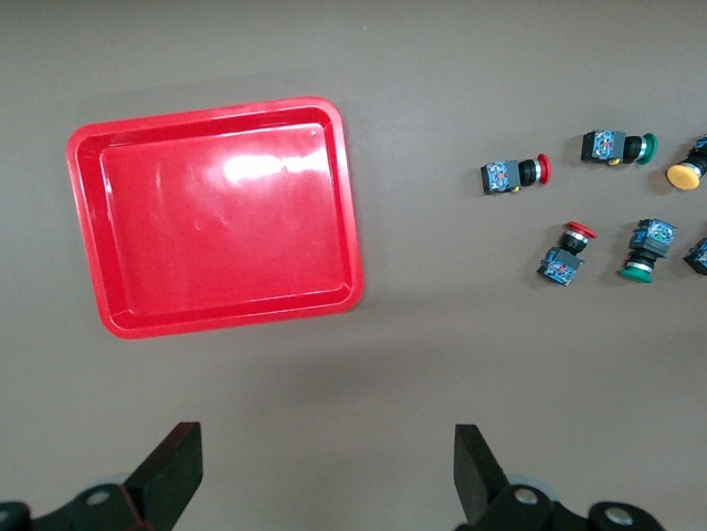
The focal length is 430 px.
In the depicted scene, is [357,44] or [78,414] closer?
[357,44]

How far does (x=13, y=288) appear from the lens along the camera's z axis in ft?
1.802

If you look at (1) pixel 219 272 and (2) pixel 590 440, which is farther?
(2) pixel 590 440

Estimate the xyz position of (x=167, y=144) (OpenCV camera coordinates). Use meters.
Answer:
(-0.236, -0.157, 0.530)

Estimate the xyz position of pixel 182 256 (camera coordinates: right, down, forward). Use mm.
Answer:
(-224, -18, 549)

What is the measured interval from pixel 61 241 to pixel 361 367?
421mm

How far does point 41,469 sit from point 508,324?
2.195 ft

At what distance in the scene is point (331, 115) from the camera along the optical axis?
505 millimetres

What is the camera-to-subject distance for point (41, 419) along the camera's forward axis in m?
0.575

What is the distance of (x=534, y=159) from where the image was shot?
0.523 meters

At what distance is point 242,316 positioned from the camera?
532 millimetres

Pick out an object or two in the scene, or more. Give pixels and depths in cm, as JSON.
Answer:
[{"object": "red tray", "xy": [215, 216], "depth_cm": 54.3}]

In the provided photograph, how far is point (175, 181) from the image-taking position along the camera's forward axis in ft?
1.758

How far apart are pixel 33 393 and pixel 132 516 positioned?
0.619 metres

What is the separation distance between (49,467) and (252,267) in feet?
1.311

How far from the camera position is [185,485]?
135mm

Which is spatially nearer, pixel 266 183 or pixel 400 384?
pixel 266 183

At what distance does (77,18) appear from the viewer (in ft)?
1.668
